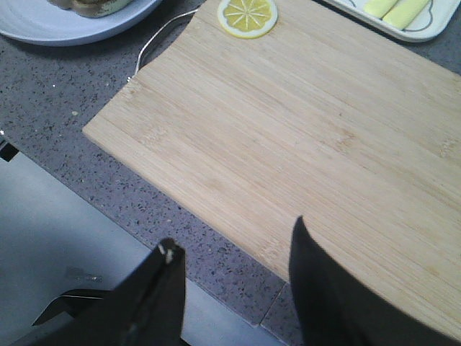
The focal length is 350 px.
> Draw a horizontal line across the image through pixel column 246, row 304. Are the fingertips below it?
no
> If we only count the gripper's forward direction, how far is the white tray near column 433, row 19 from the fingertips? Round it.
29 cm
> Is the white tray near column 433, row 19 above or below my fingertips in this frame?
above
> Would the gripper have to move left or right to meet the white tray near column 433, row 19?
right
